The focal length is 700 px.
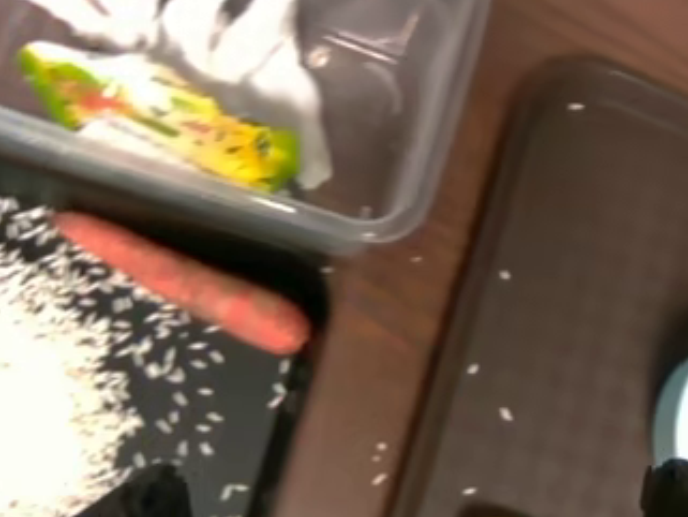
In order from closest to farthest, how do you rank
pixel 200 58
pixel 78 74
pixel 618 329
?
pixel 78 74, pixel 200 58, pixel 618 329

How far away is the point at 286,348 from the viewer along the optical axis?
32.3cm

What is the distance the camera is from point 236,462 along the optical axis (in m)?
0.331

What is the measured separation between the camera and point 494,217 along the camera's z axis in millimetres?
363

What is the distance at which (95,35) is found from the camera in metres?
0.349

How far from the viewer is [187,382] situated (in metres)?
0.336

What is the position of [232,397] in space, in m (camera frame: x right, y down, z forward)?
(-0.052, 0.066, 0.336)

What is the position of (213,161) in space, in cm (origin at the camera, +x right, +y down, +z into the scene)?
(-5.8, -4.3, 32.0)

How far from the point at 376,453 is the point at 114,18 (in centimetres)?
24.5

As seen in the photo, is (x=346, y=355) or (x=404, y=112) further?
(x=404, y=112)

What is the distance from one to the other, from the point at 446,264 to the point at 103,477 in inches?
7.49

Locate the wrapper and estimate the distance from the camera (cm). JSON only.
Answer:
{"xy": [161, 108], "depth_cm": 30.5}

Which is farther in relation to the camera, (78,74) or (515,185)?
(515,185)

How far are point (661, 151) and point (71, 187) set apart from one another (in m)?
0.309

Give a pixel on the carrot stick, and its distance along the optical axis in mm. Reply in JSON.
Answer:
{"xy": [185, 284], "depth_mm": 324}

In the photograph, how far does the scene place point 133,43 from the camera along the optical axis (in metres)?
0.347

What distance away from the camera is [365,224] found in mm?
259

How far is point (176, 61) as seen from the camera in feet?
1.127

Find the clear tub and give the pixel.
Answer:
[429, 101]

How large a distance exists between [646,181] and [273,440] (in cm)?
24.2
